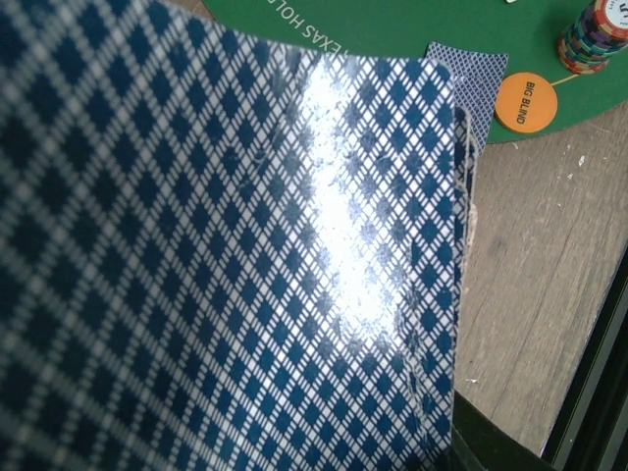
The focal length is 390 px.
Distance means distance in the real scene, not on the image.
The direct distance between pixel column 393, row 130 and pixel column 537, row 23 works out to 341 mm.
The range from the camera to pixel column 537, row 23 is 304 mm.
Pixel column 532, row 32 appears at a camera distance of 303 mm.
In camera coordinates, pixel column 393, row 130 has a depth of 51 mm.
In camera coordinates, pixel column 560, row 228 has a depth of 292 mm.
Measured in 3D, the distance from pixel column 590, row 142 to pixel column 560, row 228 is 72 mm.
